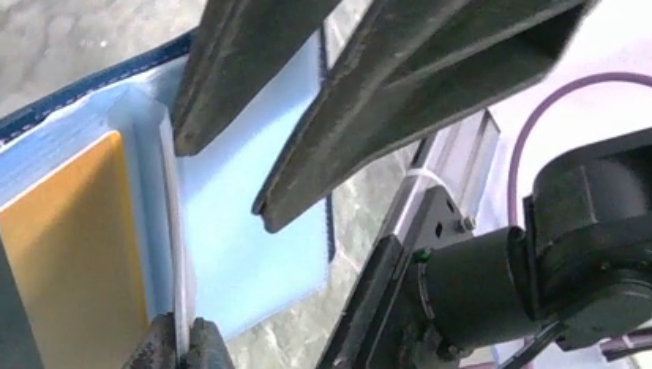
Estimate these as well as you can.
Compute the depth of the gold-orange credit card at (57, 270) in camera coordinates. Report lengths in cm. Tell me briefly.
The camera is separated from the gold-orange credit card at (57, 270) by 13.5 cm.

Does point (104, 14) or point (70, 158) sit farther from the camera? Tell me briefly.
Given point (104, 14) and point (70, 158), the farther one from the lens is point (104, 14).

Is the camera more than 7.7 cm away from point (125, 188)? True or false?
true

